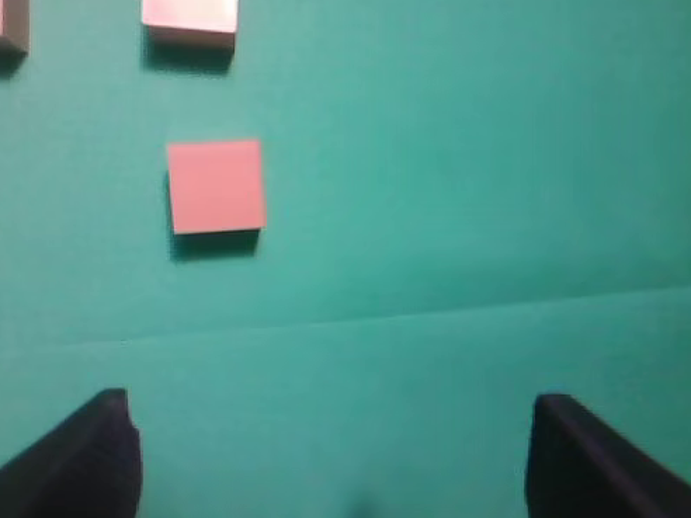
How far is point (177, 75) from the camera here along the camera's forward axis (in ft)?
0.788

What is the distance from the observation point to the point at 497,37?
25.8cm

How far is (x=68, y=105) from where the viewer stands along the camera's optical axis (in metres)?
0.237

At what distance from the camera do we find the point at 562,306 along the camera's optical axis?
0.899ft

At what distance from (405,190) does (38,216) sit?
13.1 centimetres

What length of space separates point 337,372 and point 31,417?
0.111 m

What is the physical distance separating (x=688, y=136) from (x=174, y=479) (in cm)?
23.8

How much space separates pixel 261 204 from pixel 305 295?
0.048 m

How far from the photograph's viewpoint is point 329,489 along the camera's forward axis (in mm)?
269

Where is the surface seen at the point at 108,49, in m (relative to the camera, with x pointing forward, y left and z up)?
(0.236, 0.082, 0.072)

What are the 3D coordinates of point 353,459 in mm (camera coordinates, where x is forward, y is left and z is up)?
(269, -3, -77)

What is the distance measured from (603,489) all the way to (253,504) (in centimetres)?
19.6

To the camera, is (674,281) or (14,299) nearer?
(14,299)

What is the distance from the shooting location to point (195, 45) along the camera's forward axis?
0.239 m

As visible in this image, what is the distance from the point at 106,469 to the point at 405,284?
0.173 meters

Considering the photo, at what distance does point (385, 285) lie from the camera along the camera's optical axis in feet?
0.860

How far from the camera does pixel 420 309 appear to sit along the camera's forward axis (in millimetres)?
266

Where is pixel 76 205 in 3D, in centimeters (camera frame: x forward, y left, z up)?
(24.1, 9.4, 1.9)

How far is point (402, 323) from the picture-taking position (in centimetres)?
26.5

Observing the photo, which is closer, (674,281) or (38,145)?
(38,145)
